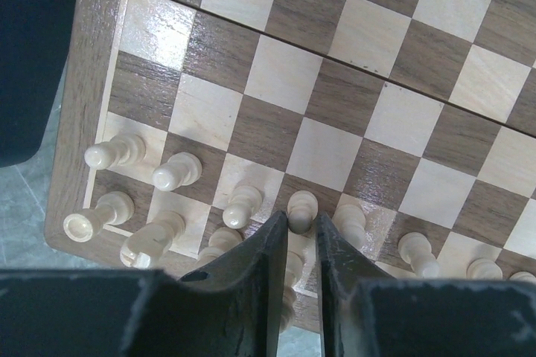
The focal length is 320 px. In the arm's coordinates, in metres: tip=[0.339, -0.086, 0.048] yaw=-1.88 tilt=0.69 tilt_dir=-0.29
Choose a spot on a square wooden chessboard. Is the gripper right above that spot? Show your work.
Square wooden chessboard: at (428, 109)
Where the gripper would land: (302, 212)
Error right in the picture ~ 0.060 m
Error up in the picture ~ 0.050 m
Picture right, in the arm's axes = (cos(yaw), sin(yaw)) = (cos(-1.88), sin(-1.88)) = (-0.304, -0.953)
Picture up, in the arm's axes = (-sin(yaw), cos(yaw)) = (0.953, -0.304)
Move = error right * picture right + error up * picture up = 0.060 * (-0.304, -0.953) + 0.050 * (0.953, -0.304) = (0.029, -0.072) m
Target = tip + move = (0.339, -0.086) + (0.029, -0.072) = (0.368, -0.158) m
Distance to move = sqrt(0.029**2 + (-0.072)**2) = 0.078 m
Lined up (within 0.02 m)? 0.078 >= 0.02, so no
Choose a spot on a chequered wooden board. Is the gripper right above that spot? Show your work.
Chequered wooden board: at (292, 123)
Where the gripper would land: (302, 212)
Error right in the picture ~ -0.005 m
Error up in the picture ~ 0.042 m
Picture right, in the arm's axes = (cos(yaw), sin(yaw)) = (cos(-1.88), sin(-1.88)) = (-0.304, -0.953)
Picture up, in the arm's axes = (-sin(yaw), cos(yaw)) = (0.953, -0.304)
Move = error right * picture right + error up * picture up = -0.005 * (-0.304, -0.953) + 0.042 * (0.953, -0.304) = (0.042, -0.008) m
Target = tip + move = (0.339, -0.086) + (0.042, -0.008) = (0.381, -0.094) m
Distance to move = sqrt(0.042**2 + (-0.008)**2) = 0.043 m
Lined up (within 0.02 m)? 0.043 >= 0.02, so no
